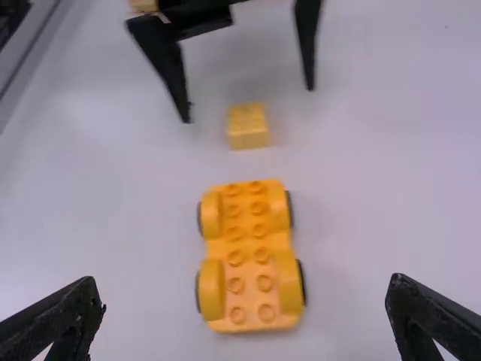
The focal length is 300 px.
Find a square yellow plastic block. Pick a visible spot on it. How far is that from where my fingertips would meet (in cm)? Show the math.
Where the fingertips would meet: pixel (243, 292), depth ≈ 9.5 cm
Square yellow plastic block: pixel (248, 131), depth ≈ 23.5 cm
Forward = object depth - fingertip depth = 23.5 - 9.5 = 14.0 cm
Right of the fingertips ≈ 0.5 cm
Down from the fingertips ≈ -7.7 cm
Straight-line distance = √(forward² + right² + down²) = √(14.0² + 0.5² + (-7.7)²) = 16.0 cm
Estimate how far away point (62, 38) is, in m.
0.399
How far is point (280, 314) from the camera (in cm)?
15.6
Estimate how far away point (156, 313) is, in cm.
18.5
